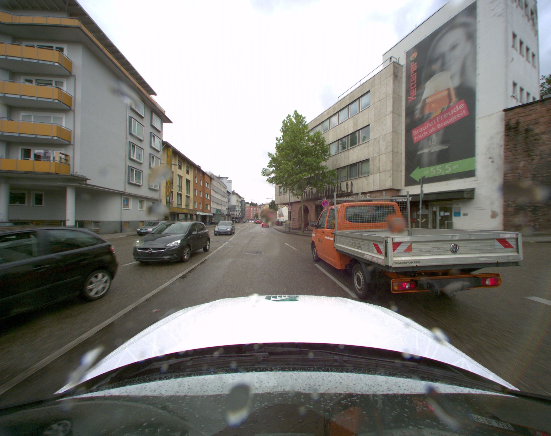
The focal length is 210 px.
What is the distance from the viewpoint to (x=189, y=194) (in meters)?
42.6

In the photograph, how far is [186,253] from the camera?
24.8 feet

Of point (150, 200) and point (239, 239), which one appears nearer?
point (239, 239)

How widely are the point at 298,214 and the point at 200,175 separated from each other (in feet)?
93.9

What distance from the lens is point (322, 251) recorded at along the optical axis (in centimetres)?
624

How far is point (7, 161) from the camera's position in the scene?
14962 millimetres

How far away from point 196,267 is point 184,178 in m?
36.7

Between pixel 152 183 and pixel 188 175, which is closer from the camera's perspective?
pixel 152 183

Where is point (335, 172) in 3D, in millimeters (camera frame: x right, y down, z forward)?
(5831, -4470, 21346)

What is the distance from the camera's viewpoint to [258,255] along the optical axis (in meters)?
8.43

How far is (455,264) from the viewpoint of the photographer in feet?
8.25

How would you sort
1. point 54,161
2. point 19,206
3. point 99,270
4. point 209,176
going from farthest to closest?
point 209,176
point 19,206
point 54,161
point 99,270

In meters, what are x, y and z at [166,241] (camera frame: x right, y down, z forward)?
(-3.77, 0.80, 6.88)

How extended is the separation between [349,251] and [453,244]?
1.88 metres

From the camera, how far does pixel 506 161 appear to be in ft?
39.7

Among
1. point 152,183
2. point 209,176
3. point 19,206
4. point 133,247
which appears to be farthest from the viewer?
point 209,176

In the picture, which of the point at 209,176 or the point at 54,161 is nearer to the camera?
the point at 54,161

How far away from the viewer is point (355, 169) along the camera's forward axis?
858 inches

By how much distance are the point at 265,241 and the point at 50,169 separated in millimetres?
17195

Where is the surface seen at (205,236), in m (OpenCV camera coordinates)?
(-3.39, 0.89, 9.42)

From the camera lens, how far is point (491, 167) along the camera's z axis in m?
13.0

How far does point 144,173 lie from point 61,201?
819 centimetres

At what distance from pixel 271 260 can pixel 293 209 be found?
2615 centimetres
